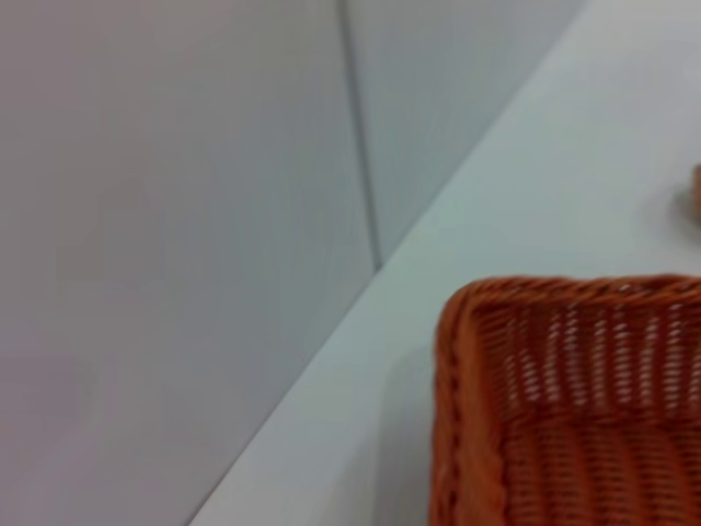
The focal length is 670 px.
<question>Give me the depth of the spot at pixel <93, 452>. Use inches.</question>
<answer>About 11.5 inches.</answer>
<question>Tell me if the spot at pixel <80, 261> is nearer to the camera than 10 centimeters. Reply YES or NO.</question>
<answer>NO.</answer>
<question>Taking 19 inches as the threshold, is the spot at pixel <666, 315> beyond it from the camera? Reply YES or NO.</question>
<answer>NO.</answer>
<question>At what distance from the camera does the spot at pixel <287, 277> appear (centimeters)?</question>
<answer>About 37.1 centimeters.</answer>
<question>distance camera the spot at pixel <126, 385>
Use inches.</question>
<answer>About 11.5 inches.</answer>
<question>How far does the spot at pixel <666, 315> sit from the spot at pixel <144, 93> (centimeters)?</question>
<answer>About 26.6 centimeters.</answer>
